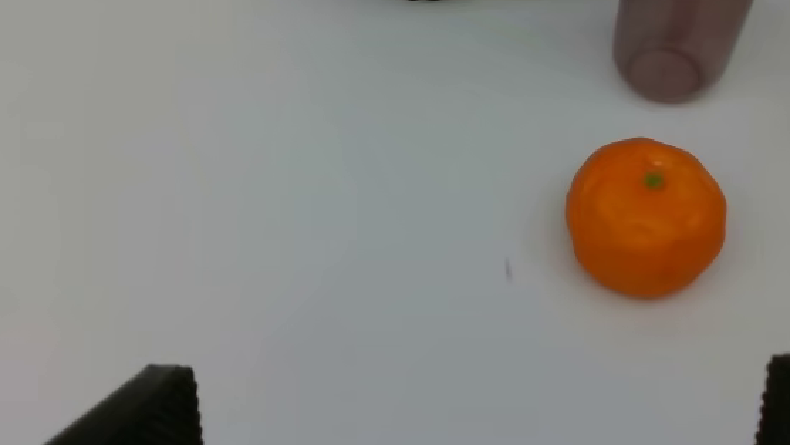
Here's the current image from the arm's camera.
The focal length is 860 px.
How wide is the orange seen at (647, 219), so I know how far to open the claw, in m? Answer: Approx. 0.074 m
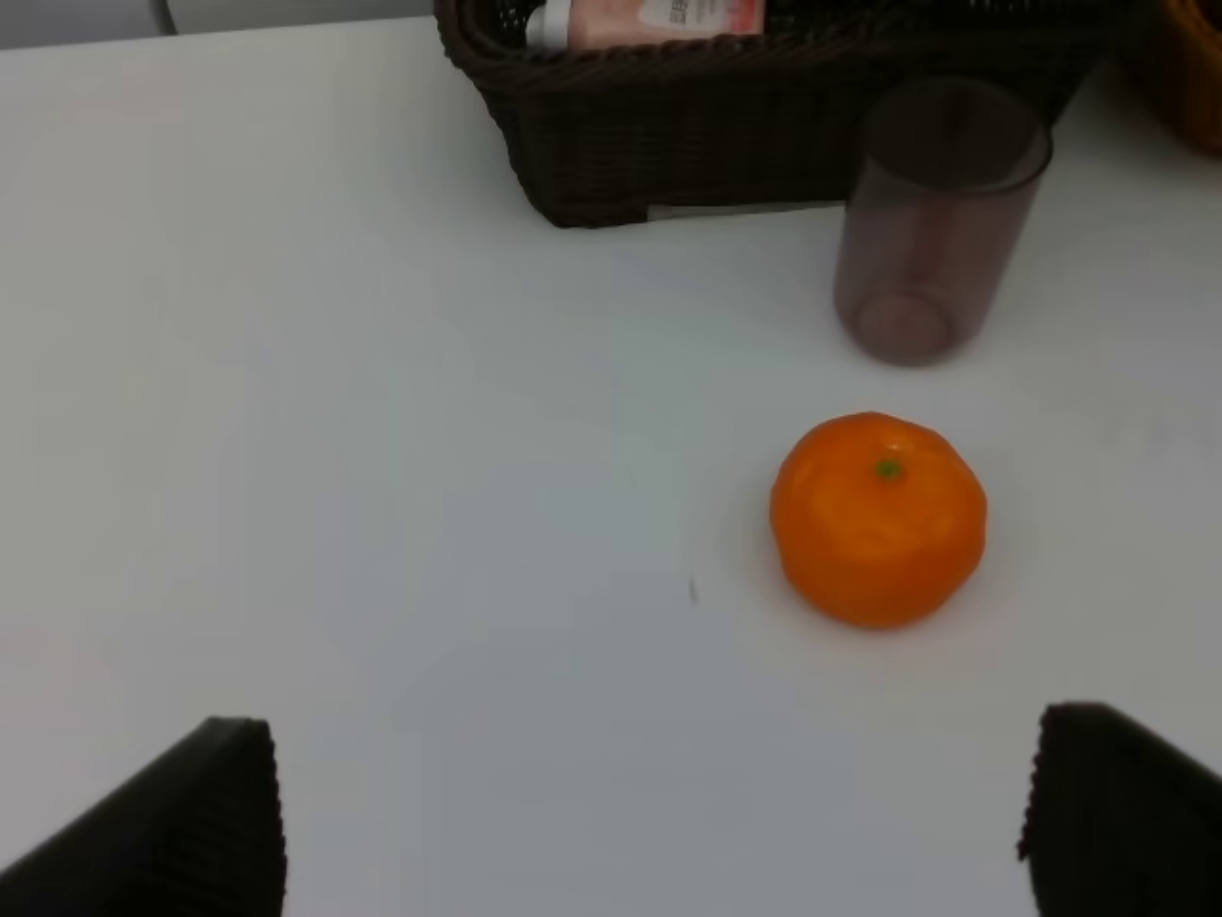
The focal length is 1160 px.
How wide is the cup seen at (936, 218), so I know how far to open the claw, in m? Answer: Approx. 0.067 m
